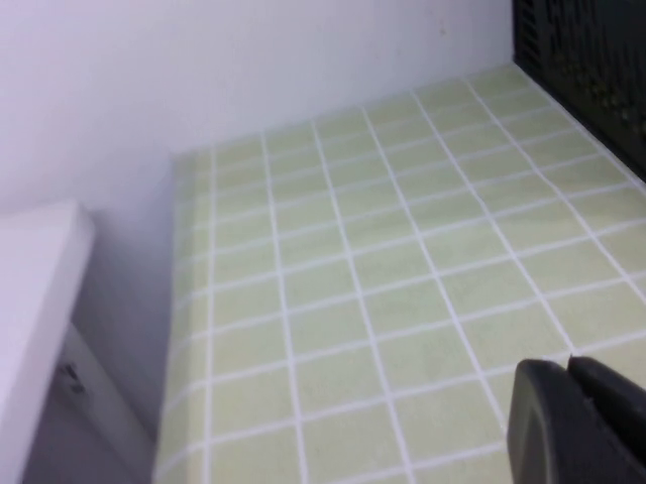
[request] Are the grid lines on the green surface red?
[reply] No, they're white.
[request] Under 5 cm from the camera, the spot at pixel <515, 454>?
[reply] No
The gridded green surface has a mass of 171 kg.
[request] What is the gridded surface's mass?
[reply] 171 kg
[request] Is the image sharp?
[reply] No, it's somewhat blurry.
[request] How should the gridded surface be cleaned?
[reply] Wipe it gently with a soft cloth.
